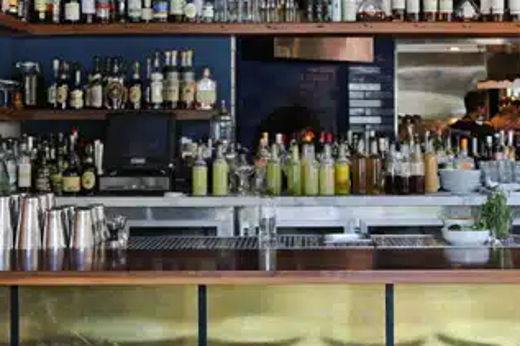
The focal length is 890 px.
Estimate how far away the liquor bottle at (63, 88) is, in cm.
552.7
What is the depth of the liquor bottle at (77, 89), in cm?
551.6
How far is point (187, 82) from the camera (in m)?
5.55
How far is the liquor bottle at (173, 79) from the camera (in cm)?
551.2
